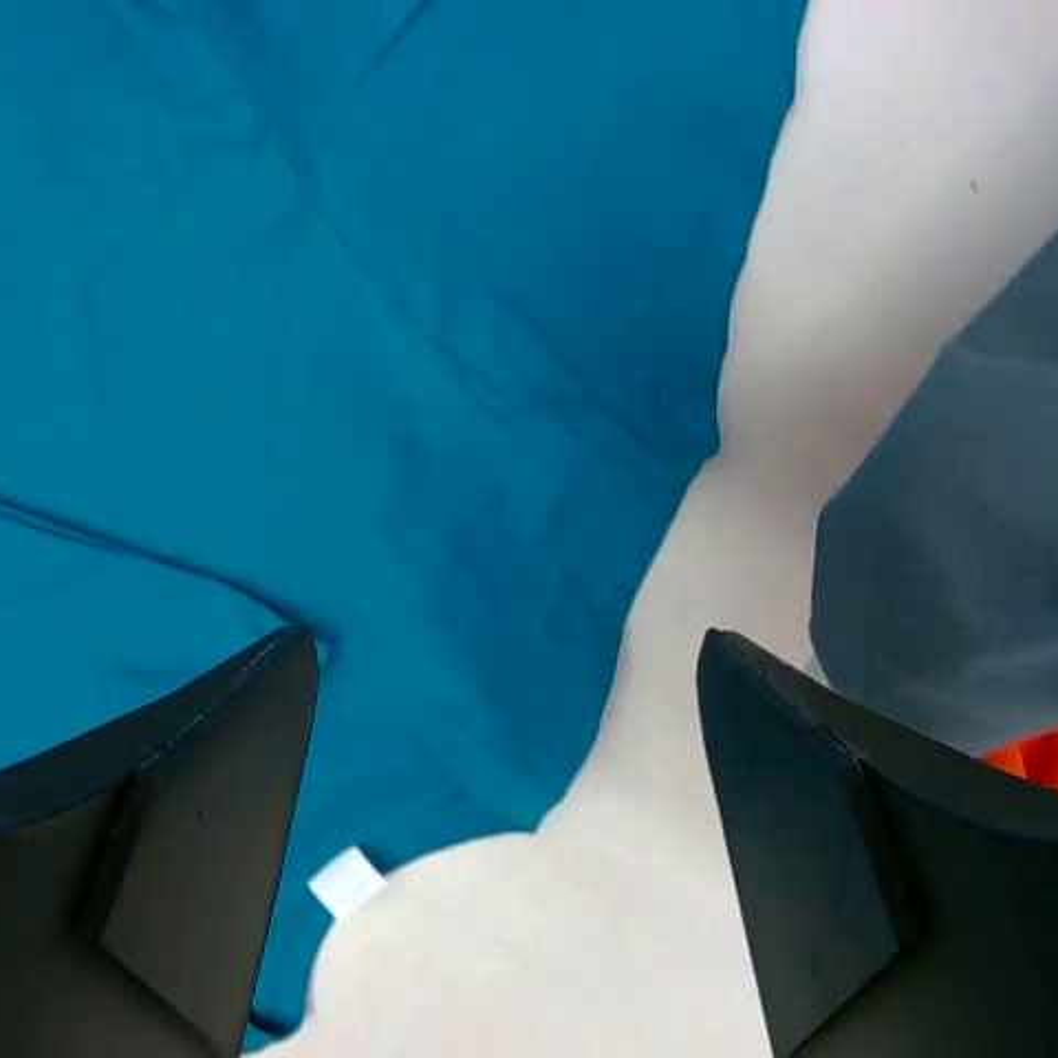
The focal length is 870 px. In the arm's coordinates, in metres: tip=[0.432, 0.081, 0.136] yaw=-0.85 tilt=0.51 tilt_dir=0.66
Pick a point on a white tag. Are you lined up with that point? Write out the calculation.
White tag: pixel (342, 887)
Spot straight below the gripper: (495, 452)
Offset right in the image ≈ -0.061 m
Offset up in the image ≈ -0.169 m
Image right, in the arm's axes = (cos(yaw), sin(yaw)) = (cos(-0.85), sin(-0.85)) = (0.660, -0.751)
Image up, in the arm's axes = (-sin(yaw), cos(yaw)) = (0.751, 0.660)
Move = offset right × image right + offset up × image up = -0.061 × (0.660, -0.751) + (-0.169) × (0.751, 0.660) = (-0.167, -0.066) m
New position = tip + move = (0.432, 0.081) + (-0.167, -0.066) = (0.265, 0.015) m
Distance to move = √((-0.167)² + (-0.066)²) = 0.180 m
Lined up (within 0.02 m)? 0.180 ≥ 0.02, so no
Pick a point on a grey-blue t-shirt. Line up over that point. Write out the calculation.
Grey-blue t-shirt: pixel (1039, 488)
Spot straight below the gripper: (495, 452)
Offset right in the image ≈ 0.095 m
Offset up in the image ≈ 0.023 m (measured in the arm's xy plane; from this camera angle, the point appears below the landing spot)
Image right, in the arm's axes = (cos(yaw), sin(yaw)) = (cos(-0.85), sin(-0.85)) = (0.660, -0.751)
Image up, in the arm's axes = (-sin(yaw), cos(yaw)) = (0.751, 0.660)
Move = offset right × image right + offset up × image up = 0.095 × (0.660, -0.751) + 0.023 × (0.751, 0.660) = (0.080, -0.056) m
New position = tip + move = (0.432, 0.081) + (0.080, -0.056) = (0.512, 0.025) m
Distance to move = √(0.080² + (-0.056)²) = 0.098 m
Lined up before the move (within 0.02 m)? 0.098 ≥ 0.02, so no
